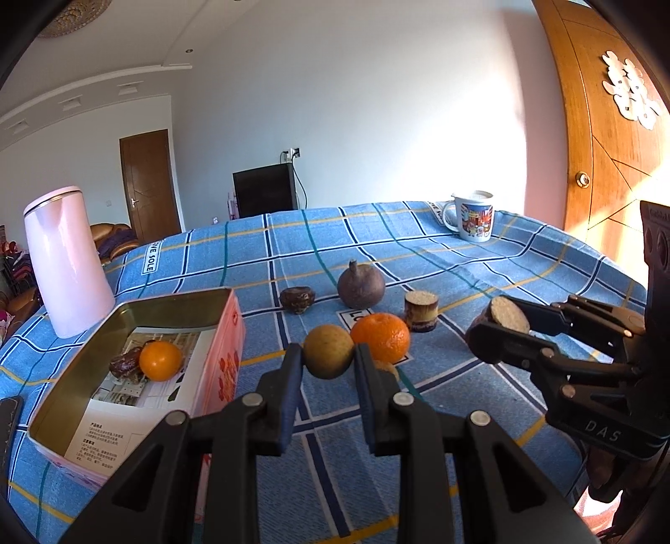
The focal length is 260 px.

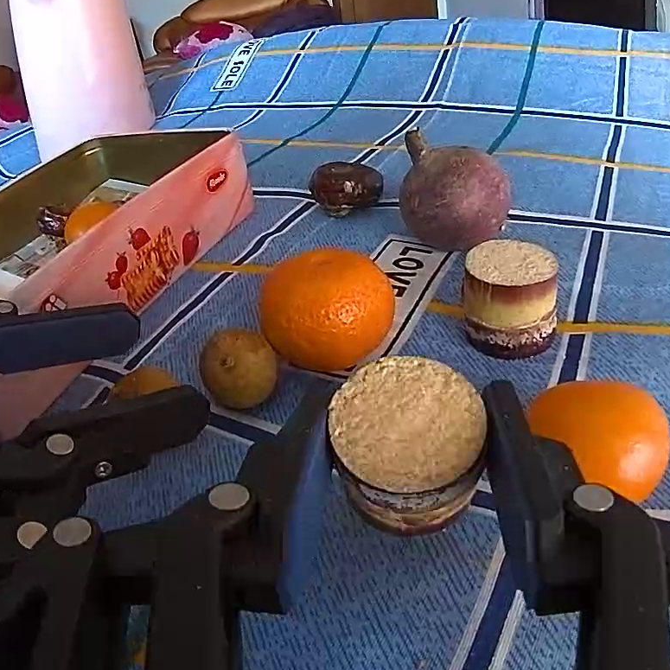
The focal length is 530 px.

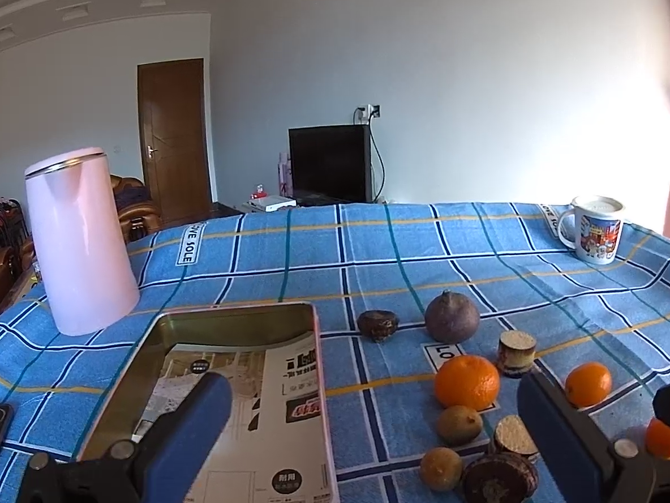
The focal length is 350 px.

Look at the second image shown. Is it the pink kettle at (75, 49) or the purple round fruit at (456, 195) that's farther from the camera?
the pink kettle
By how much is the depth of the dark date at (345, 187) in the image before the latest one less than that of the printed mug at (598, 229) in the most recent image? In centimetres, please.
19.1cm
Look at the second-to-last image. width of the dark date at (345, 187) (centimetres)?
4.0cm
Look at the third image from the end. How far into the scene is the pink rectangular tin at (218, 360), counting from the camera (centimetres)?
15.4cm
